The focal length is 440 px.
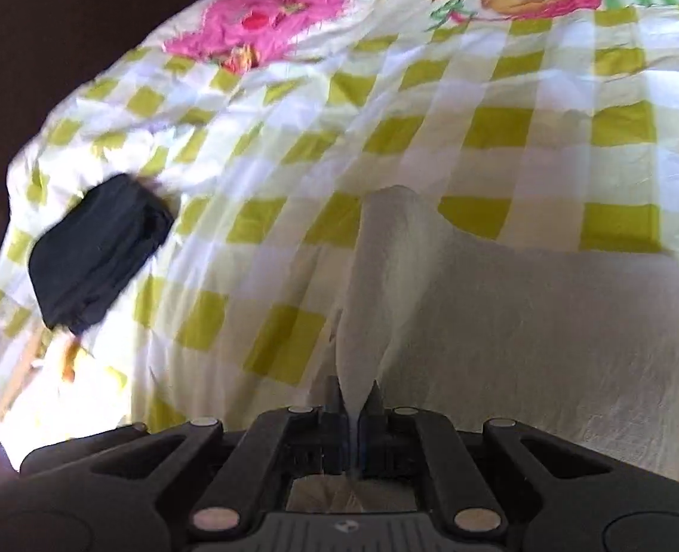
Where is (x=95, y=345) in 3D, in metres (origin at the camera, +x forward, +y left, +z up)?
(0.476, 0.293, -0.082)

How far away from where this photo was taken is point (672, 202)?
229 mm

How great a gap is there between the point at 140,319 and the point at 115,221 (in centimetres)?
14.0

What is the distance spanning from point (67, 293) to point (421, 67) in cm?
50.1

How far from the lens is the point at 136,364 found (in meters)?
0.408

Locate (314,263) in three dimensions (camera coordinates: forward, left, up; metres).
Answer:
(0.350, 0.020, 0.010)

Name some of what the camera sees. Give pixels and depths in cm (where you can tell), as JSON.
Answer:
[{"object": "pants", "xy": [521, 318]}, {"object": "quilt", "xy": [521, 107], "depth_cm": 35.0}, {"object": "folded black garment", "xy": [98, 258], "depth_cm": 48.6}]

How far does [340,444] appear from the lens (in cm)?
9.9

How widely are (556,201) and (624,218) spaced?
0.167 ft

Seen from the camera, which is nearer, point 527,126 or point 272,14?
point 527,126

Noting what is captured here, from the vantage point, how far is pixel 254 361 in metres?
0.325

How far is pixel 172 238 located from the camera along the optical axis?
1.602ft

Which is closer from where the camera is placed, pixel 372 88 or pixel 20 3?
pixel 372 88

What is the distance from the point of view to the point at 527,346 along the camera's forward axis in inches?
6.45

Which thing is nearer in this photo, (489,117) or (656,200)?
(656,200)

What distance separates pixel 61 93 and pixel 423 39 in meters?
0.799

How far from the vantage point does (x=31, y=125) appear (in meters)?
0.766

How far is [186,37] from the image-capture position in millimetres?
772
